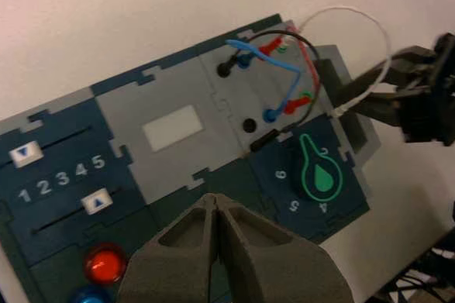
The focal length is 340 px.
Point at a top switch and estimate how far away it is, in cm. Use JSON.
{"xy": [25, 154], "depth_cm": 25.2}
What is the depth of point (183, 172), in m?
0.291
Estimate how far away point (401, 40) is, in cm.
48.3
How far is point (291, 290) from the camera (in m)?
0.071
